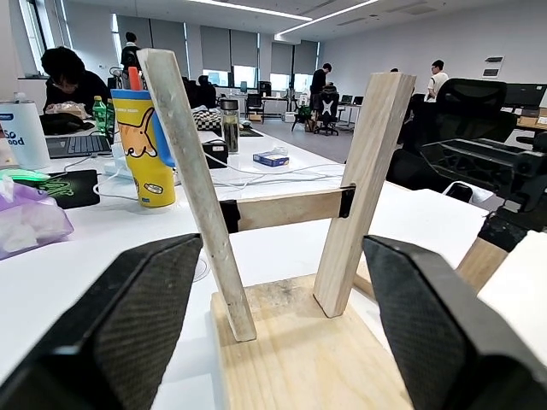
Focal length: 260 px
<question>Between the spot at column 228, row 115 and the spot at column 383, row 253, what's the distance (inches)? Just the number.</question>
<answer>36.6</answer>
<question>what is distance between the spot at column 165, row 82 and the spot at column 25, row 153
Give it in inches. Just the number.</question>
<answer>31.5</answer>
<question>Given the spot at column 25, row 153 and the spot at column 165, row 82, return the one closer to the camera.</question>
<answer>spot at column 165, row 82</answer>
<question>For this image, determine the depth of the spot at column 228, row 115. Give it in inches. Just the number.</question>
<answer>35.6</answer>
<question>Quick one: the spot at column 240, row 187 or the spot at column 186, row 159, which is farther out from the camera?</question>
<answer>spot at column 240, row 187</answer>
